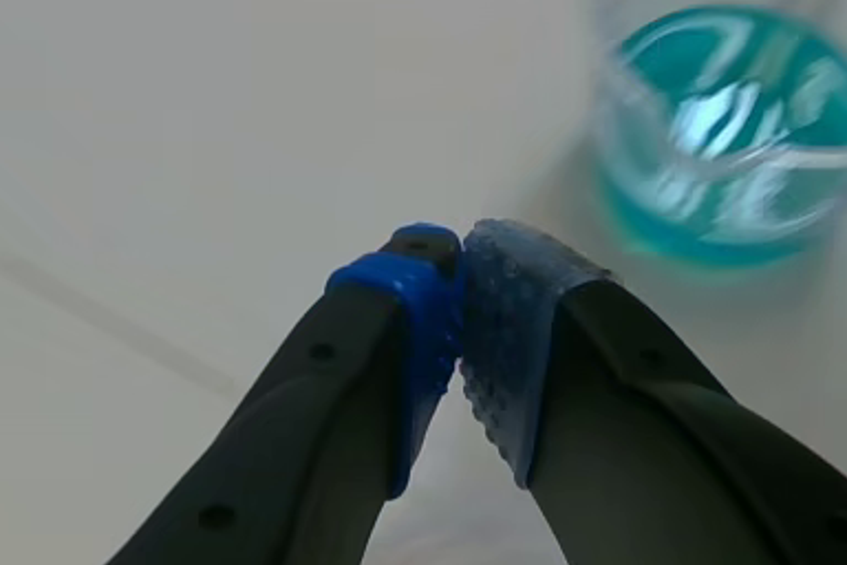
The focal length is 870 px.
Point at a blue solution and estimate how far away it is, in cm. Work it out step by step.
Position in the image: (751, 78)
Edge pixels: (744, 7), (744, 263)
Apparent size = 263 - 7 = 256 px
Actual size ≈ 7.6 cm
Distance = focal length * actual size / apparent size = 870 * 7.6 / 256 = 25.8 cm
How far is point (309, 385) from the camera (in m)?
0.085
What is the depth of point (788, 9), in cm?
25.2
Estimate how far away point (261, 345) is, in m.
0.258
